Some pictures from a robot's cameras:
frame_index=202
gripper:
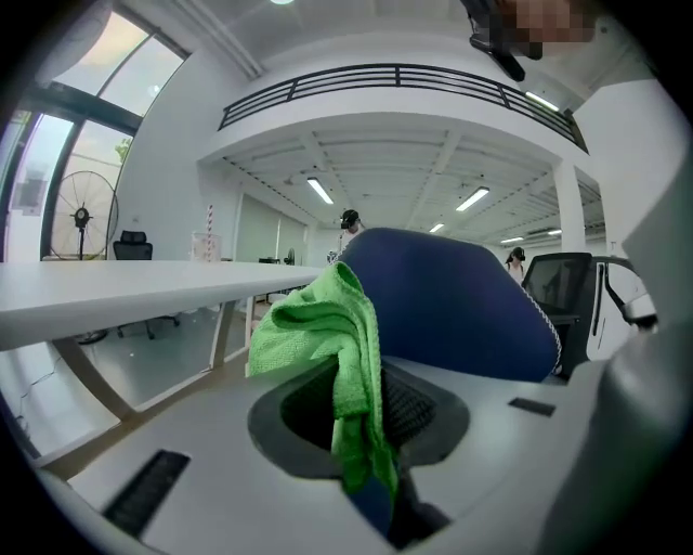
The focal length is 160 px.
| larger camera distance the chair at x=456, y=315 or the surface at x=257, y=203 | the surface at x=257, y=203 |
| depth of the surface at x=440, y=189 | 3.05 metres |
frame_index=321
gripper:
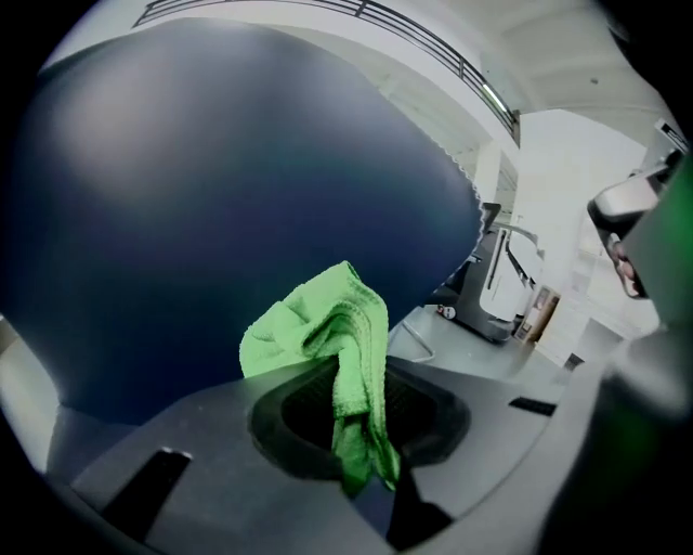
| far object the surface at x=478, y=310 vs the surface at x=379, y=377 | the surface at x=478, y=310 |
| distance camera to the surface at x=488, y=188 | 1.61 metres |
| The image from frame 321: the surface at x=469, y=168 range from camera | 2.73 metres |
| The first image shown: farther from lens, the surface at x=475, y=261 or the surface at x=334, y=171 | the surface at x=334, y=171 |
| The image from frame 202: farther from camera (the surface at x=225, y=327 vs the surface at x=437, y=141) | the surface at x=437, y=141 |
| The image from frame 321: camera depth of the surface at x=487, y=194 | 1.64 metres |
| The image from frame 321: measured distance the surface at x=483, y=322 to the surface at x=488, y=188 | 1.74 metres |
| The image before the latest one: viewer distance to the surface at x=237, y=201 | 3.02 metres |
